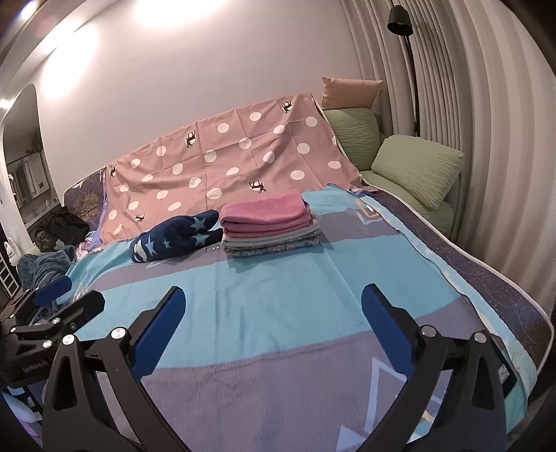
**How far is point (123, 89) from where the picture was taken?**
97.8 centimetres

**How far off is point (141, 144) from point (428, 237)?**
160.7 centimetres

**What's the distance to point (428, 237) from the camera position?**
52.1 centimetres

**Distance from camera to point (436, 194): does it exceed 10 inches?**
yes

